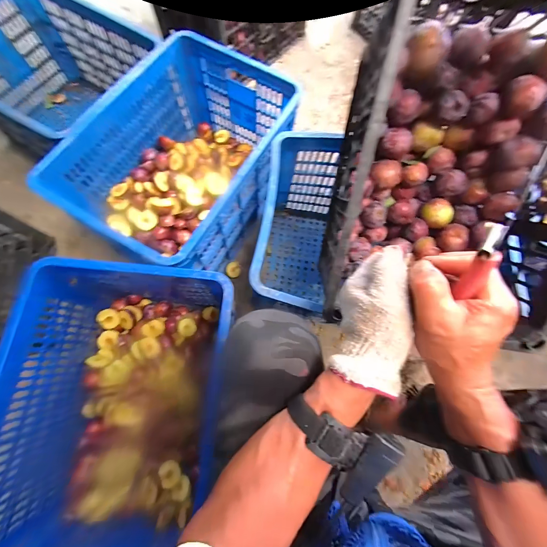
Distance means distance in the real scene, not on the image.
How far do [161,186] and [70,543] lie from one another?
0.806 metres

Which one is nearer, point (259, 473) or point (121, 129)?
point (259, 473)

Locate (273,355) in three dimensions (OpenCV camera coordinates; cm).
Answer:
(0.0, 8.3, 27.0)

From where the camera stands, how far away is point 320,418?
0.247 meters

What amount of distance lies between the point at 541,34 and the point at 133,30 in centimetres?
89.1

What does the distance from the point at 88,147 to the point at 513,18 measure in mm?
796

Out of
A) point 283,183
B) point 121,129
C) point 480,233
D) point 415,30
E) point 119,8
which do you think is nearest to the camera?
point 415,30

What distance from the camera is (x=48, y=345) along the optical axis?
52.0 centimetres

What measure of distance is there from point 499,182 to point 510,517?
1.694 feet

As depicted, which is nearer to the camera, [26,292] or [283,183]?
[26,292]

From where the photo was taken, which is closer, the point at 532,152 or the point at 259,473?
the point at 259,473

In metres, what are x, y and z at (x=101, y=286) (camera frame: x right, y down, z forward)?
(-0.413, 0.031, 0.643)

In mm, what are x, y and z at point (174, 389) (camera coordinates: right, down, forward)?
(-257, 300, 691)

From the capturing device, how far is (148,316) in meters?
0.689

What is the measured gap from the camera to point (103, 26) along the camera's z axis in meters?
0.760

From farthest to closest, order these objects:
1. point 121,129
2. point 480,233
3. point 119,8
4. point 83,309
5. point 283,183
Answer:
point 119,8
point 283,183
point 121,129
point 83,309
point 480,233

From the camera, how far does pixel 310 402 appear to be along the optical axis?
25.6 cm

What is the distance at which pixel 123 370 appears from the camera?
667mm

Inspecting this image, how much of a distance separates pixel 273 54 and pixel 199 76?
18.05 inches

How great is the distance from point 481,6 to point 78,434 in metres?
1.104

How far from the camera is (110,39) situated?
0.789 meters

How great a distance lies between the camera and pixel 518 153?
1.494 ft

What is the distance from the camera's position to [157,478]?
605 mm
